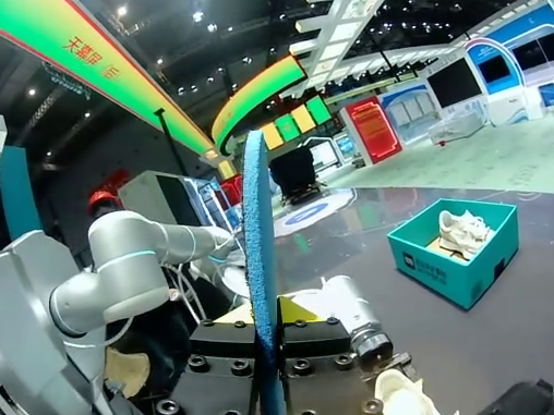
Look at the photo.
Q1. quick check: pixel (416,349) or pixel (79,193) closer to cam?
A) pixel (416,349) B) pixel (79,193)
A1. A

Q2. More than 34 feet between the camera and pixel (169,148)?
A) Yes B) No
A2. B

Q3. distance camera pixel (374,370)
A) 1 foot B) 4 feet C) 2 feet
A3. A

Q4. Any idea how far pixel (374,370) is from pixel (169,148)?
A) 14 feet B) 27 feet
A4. B

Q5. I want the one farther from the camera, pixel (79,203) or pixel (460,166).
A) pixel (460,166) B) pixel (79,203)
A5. B

